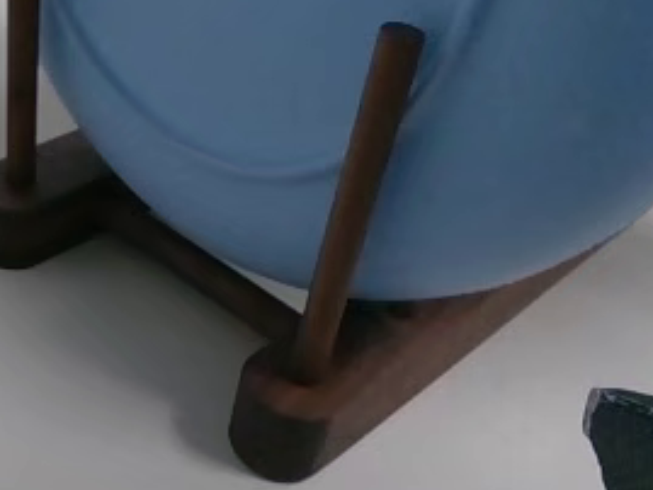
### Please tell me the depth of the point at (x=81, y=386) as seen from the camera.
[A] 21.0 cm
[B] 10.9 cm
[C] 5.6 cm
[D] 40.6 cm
[A] 21.0 cm

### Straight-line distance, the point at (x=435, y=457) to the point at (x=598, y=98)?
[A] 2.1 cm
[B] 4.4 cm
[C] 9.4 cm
[C] 9.4 cm

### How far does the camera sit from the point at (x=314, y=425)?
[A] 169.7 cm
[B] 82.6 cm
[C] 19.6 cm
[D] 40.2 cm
[C] 19.6 cm

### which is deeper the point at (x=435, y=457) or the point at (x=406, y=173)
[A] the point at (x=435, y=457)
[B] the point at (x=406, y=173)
[A] the point at (x=435, y=457)

